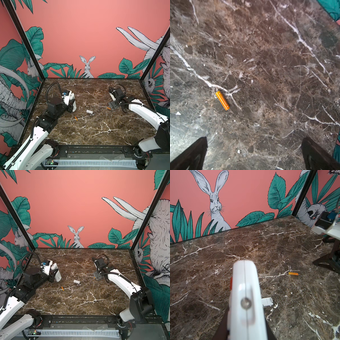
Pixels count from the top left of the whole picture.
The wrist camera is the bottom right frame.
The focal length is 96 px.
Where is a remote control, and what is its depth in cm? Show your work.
Position in the image: (246, 295)
Endpoints: (229, 302), (261, 299)
Apparent span = √((261 - 229)² + (302 - 299)²) = 32 px
Physical span ≈ 2.2 cm
Distance from the camera = focal length · physical span / apparent span = 96 · 2.2 / 32 = 6.6 cm
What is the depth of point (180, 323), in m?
0.292
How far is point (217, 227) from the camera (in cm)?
59.9
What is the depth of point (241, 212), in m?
0.616
